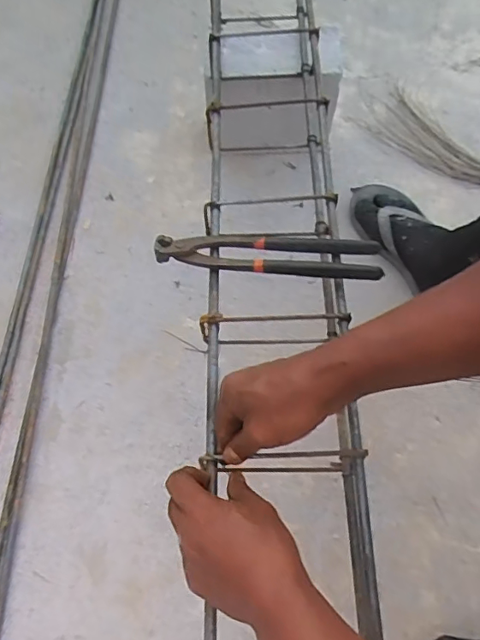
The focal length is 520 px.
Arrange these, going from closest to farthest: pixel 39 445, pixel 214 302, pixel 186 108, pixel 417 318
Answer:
pixel 417 318 → pixel 214 302 → pixel 39 445 → pixel 186 108

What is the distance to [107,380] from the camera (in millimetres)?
710

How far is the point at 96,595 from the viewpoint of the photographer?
0.590m

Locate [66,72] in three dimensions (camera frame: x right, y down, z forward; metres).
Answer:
(-0.336, -0.478, 0.996)

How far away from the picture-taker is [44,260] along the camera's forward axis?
78.9cm

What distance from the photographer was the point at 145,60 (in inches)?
40.01

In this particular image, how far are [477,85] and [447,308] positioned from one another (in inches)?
33.54

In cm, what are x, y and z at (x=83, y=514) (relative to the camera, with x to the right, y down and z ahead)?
(-19.2, 23.8, 62.6)

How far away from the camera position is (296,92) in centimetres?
75.2

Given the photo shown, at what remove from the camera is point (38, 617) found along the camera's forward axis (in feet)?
1.897

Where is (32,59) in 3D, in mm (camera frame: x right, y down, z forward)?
(-416, -522, 1033)

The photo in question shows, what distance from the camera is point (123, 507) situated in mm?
632

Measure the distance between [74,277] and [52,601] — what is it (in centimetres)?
44.3

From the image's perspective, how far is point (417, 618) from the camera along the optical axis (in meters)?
0.594

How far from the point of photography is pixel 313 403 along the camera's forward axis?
14.56 inches

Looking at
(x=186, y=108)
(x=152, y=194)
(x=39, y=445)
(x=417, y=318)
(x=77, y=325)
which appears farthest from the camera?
(x=186, y=108)

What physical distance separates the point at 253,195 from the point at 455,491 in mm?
537

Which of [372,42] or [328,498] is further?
[372,42]

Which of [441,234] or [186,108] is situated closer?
[441,234]

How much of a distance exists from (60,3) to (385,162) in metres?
0.794

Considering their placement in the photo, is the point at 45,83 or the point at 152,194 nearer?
the point at 152,194

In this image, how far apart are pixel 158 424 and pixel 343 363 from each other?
385mm

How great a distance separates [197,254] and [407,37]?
82.6 centimetres
